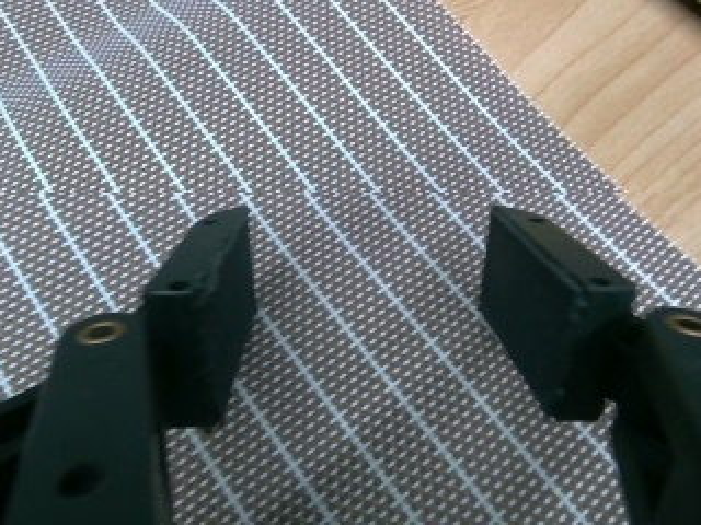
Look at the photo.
Of the spot at column 539, row 160 and the spot at column 97, row 276, the lower depth value goes to the spot at column 97, row 276.
The depth of the spot at column 66, row 176 is eleven centimetres.
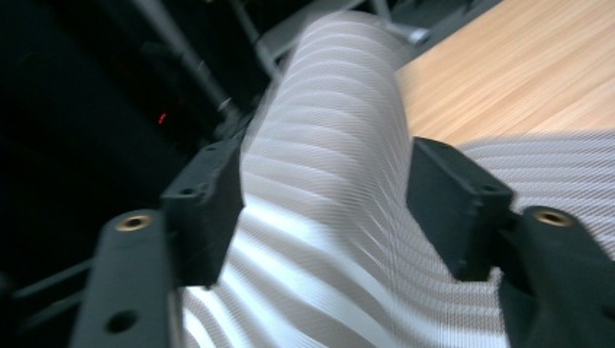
Of the spot at column 589, row 34 and the spot at column 573, row 208, the lower depth value goes to the spot at column 573, row 208.
The depth of the spot at column 544, row 142 is twenty-six centimetres.
